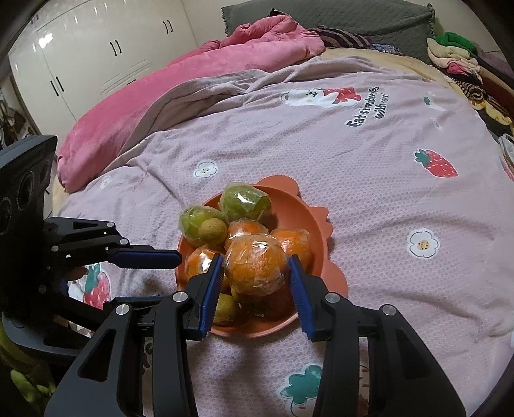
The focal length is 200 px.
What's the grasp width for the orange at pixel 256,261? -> I'd say 3.6cm.
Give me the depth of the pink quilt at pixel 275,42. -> About 54.6cm.
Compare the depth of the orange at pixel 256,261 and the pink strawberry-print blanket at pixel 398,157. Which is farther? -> It's the pink strawberry-print blanket.
